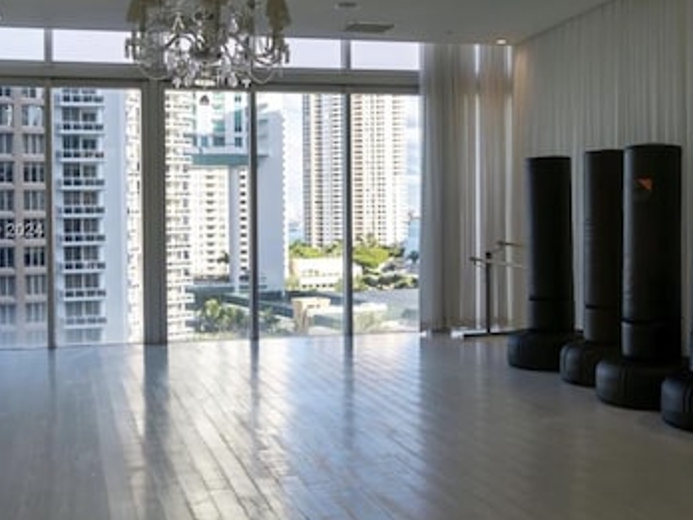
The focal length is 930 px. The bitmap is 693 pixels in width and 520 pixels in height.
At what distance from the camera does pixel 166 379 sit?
26.9 feet

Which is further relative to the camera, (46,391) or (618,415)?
(46,391)

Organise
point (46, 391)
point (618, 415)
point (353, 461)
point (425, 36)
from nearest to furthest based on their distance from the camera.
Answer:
point (353, 461), point (618, 415), point (46, 391), point (425, 36)

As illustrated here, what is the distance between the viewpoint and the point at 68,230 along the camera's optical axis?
34.4 ft

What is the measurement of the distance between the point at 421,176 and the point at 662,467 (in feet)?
21.3

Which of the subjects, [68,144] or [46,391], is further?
[68,144]

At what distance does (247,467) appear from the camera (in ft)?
17.3

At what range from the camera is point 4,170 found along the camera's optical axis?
1032cm

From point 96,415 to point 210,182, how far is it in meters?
4.49

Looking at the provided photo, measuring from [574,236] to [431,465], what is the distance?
187 inches

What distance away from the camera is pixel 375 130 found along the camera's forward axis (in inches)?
443

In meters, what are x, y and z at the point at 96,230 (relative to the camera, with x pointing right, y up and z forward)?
(-2.75, 0.34, 10.55)

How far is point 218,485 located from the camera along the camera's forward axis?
4.93 metres

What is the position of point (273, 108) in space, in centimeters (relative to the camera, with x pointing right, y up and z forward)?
(-84, 179, 1098)

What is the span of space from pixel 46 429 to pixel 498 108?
260 inches

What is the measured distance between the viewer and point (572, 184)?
914 cm

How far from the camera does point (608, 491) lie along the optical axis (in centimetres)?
462

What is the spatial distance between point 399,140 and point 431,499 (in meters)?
7.22

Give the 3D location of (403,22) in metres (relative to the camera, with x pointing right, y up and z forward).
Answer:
(0.57, 2.35, 9.12)

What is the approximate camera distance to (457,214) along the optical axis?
36.7 ft

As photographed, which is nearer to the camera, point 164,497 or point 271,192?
point 164,497

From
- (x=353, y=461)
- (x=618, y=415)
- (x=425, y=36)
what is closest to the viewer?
(x=353, y=461)

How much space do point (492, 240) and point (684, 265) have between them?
364cm
